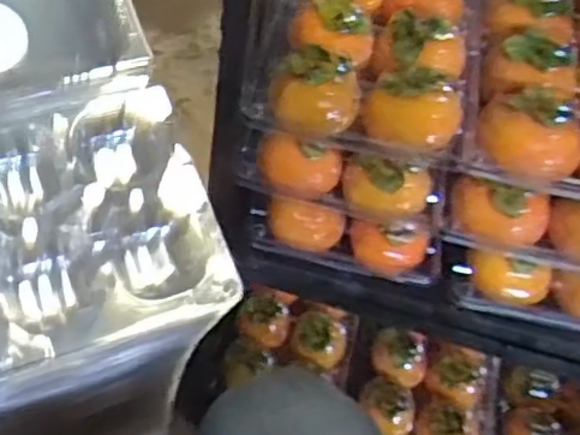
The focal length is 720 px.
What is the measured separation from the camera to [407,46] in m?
0.494

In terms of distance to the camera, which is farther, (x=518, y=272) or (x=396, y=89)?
(x=518, y=272)

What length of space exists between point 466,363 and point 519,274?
0.283 metres

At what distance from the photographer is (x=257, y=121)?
468mm

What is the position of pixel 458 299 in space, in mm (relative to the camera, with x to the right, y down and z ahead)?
(118, 57, 558)

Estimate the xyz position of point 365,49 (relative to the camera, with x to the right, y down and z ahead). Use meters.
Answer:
(0.053, -0.118, 0.512)

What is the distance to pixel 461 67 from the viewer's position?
0.496 meters

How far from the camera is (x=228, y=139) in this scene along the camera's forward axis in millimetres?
478

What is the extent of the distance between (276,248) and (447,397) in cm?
34.9

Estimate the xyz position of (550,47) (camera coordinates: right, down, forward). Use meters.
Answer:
(0.173, -0.116, 0.506)

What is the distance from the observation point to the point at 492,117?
0.473 metres

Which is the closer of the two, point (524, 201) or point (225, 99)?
point (225, 99)

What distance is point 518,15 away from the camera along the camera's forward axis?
21.38 inches

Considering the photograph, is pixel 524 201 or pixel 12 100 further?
pixel 524 201

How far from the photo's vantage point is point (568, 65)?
1.663 ft

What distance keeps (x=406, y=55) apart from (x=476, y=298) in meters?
0.184

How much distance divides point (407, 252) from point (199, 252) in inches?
7.59

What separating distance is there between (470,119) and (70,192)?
0.254 m

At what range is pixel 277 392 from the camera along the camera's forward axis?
0.434m

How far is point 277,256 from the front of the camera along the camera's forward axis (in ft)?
1.845

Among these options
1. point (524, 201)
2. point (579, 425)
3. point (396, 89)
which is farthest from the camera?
point (579, 425)

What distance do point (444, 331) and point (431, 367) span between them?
0.243 metres

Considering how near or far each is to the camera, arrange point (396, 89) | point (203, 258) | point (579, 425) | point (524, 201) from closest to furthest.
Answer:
point (203, 258) < point (396, 89) < point (524, 201) < point (579, 425)
